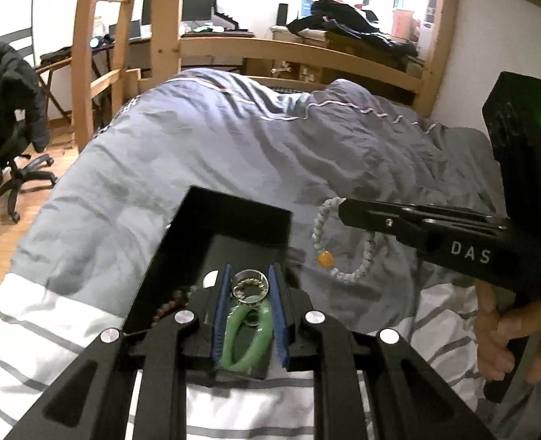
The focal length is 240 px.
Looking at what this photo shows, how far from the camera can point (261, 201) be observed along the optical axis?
34.3cm

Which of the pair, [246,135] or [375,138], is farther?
[375,138]

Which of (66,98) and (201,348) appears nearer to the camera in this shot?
(201,348)

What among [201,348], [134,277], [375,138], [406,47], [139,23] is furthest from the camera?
[139,23]

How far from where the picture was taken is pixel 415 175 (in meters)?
0.40

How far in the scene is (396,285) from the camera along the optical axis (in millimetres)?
279

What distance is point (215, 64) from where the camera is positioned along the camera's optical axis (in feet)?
5.37

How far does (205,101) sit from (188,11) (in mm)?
1493

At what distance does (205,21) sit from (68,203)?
71.85 inches

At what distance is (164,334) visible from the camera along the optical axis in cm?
6.8

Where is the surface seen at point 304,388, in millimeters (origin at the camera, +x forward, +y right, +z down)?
(192, 36, 161)

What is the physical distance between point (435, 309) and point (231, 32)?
6.030ft

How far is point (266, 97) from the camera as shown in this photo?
57.8cm

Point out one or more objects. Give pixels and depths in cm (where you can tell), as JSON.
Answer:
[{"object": "white striped sheet", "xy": [56, 315], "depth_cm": 14.7}, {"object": "dark bead string", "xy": [175, 299]}, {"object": "silver ring", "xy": [249, 286]}, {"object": "grey duvet", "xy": [253, 149], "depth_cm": 42.9}, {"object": "green bangle", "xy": [243, 342]}, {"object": "open black box", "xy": [230, 208], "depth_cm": 27.1}]

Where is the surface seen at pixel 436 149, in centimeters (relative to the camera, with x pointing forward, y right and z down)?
(48.7, 42.0, -17.2)

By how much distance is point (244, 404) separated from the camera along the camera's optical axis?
0.571 feet

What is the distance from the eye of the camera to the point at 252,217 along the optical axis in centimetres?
27.7

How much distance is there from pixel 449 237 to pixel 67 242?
0.31m
